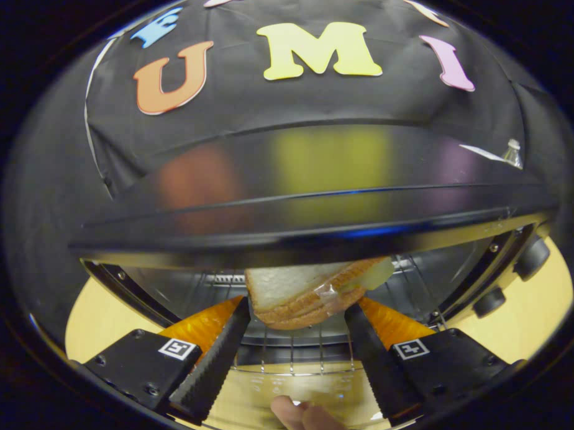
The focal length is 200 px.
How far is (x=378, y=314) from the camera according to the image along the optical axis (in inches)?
4.02

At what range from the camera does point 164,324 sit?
0.124 m

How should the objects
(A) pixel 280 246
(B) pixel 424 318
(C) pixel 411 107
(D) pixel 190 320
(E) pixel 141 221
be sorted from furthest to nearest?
(C) pixel 411 107
(B) pixel 424 318
(D) pixel 190 320
(E) pixel 141 221
(A) pixel 280 246

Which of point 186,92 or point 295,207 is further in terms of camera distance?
point 186,92

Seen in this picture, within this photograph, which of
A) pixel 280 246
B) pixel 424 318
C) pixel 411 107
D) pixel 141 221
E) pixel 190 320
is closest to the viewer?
pixel 280 246

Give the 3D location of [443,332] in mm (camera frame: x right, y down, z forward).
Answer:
(75, 65, 60)

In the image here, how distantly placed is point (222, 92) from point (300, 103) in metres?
0.217

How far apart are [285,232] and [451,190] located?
0.234 feet

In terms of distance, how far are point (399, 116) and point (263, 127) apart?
369 mm

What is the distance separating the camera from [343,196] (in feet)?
0.226

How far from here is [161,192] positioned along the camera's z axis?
0.102 meters

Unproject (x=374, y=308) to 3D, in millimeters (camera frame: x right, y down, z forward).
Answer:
(57, 70, 111)

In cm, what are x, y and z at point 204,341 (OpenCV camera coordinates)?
(-4.5, 7.5, 8.0)

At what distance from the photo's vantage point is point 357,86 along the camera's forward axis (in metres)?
0.410

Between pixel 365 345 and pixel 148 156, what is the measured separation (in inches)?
28.15

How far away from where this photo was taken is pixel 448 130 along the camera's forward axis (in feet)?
1.378

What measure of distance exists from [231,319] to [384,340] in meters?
0.091

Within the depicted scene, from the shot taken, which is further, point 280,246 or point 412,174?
point 412,174

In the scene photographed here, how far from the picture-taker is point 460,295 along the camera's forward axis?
0.331 ft

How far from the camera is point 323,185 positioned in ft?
0.254

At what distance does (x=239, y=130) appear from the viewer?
489 millimetres

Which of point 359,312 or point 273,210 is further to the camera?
point 359,312

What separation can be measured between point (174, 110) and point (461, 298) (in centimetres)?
72.6
